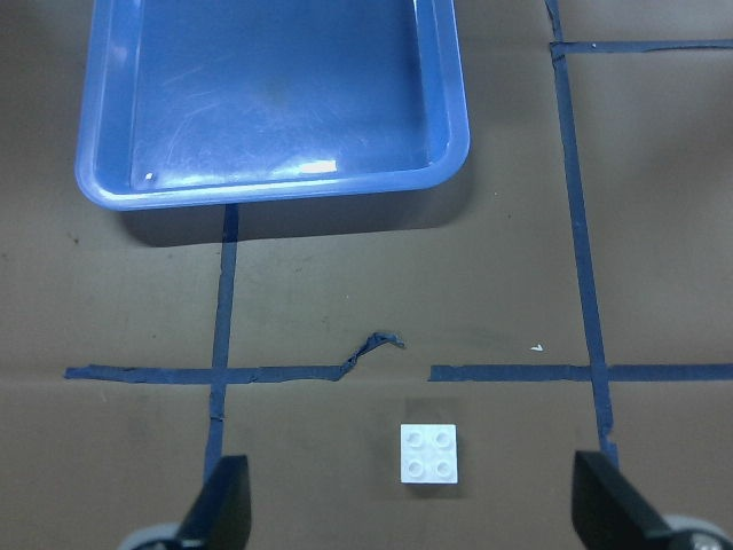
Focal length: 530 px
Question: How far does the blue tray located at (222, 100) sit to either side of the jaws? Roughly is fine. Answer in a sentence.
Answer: The lateral offset of the blue tray located at (222, 100) from the gripper fingertips is 12 cm to the left.

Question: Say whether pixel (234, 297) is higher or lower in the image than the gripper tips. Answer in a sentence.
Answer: Pixel (234, 297) is higher in the image.

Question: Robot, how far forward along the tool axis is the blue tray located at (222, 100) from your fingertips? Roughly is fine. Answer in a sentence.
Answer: Projected onto the approach axis, the distance from the fingertips to the blue tray located at (222, 100) comes to 26 cm.

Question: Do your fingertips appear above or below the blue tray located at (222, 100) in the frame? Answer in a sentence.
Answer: In the frame, the fingertips are below the blue tray located at (222, 100).

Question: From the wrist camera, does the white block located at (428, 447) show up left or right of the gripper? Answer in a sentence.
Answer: Relative to my fingers, the white block located at (428, 447) is on my right.

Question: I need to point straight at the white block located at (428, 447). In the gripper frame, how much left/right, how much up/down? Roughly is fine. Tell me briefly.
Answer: Shift 2 cm to the right and 6 cm down.

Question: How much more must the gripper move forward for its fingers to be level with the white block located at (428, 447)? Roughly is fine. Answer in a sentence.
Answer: Projected onto the approach axis, the distance from the fingertips to the white block located at (428, 447) comes to 14 cm.

